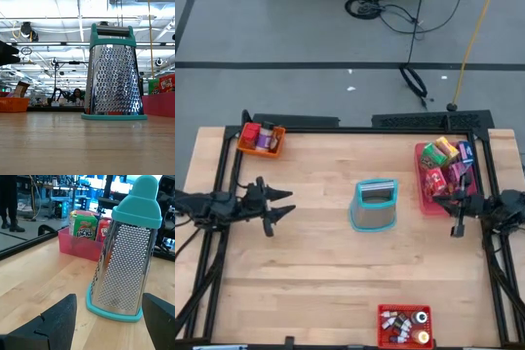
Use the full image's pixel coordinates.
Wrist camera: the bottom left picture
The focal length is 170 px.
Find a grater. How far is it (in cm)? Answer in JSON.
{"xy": [125, 263], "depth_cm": 28.7}
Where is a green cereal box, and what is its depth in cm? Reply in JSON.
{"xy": [84, 226], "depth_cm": 54.2}
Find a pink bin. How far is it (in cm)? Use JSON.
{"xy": [78, 248], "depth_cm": 54.8}
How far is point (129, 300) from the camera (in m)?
0.312
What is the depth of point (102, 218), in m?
0.567
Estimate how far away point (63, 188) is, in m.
4.260
